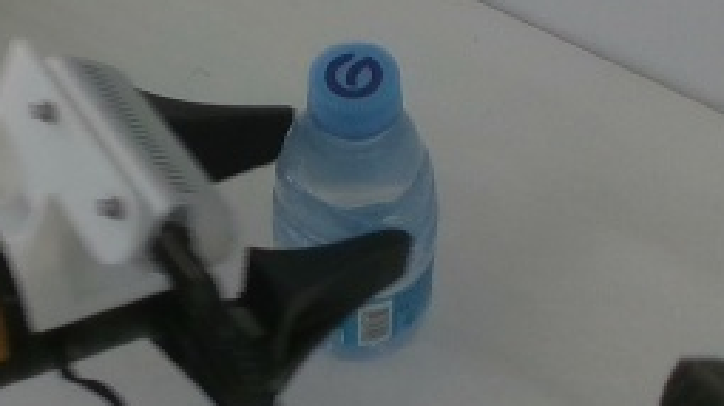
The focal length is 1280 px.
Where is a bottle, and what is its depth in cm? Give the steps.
Pixel: (353, 168)
Edges: (273, 200), (435, 200)
Apparent size = 435 - 273 = 162 px
Physical size ~ 5.7 cm
Depth = focal length * physical size / apparent size = 1280 * 5.7 / 162 = 45.0 cm
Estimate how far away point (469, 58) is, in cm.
62.8
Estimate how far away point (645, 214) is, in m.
0.571
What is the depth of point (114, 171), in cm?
35.2
